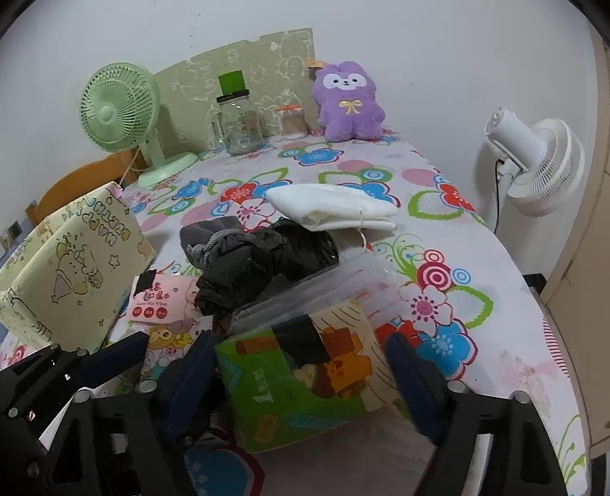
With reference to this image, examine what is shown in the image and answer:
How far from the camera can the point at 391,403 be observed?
10.5 centimetres

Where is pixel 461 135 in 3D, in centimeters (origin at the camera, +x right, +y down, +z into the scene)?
(43.7, -32.5, 56.1)

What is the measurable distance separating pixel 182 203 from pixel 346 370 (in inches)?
13.82

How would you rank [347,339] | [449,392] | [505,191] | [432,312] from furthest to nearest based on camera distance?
[505,191]
[432,312]
[347,339]
[449,392]

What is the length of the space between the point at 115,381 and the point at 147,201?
384 mm

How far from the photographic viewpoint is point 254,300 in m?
0.155

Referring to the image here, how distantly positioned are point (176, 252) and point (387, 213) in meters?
0.211

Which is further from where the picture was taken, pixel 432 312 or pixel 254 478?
pixel 432 312

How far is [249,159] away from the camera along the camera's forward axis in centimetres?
46.9

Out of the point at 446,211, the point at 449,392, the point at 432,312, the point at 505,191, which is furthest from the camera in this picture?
the point at 505,191

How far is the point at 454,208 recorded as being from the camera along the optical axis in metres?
0.234

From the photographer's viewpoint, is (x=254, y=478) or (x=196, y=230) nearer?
(x=254, y=478)

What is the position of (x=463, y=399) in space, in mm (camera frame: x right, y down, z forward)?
(52, 47, 59)

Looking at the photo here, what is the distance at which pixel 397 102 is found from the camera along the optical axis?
537 mm

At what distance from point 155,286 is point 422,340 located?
0.604 ft

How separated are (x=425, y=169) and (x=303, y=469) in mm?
367

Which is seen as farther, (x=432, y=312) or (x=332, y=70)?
(x=332, y=70)

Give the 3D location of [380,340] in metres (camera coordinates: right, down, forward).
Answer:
(0.044, 0.053, 0.134)

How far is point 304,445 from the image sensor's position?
0.094 meters

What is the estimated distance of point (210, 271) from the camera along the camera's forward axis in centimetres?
15.5

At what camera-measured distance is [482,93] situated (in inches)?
18.46

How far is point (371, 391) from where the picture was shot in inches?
3.68

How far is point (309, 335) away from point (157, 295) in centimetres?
11.9
